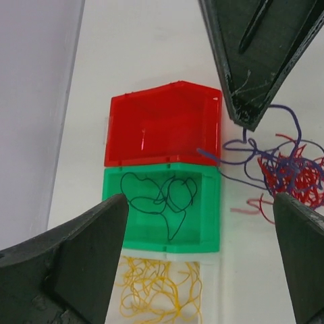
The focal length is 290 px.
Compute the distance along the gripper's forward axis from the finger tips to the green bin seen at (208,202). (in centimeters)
14
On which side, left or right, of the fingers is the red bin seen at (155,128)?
left
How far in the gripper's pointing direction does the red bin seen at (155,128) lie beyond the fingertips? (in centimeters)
30
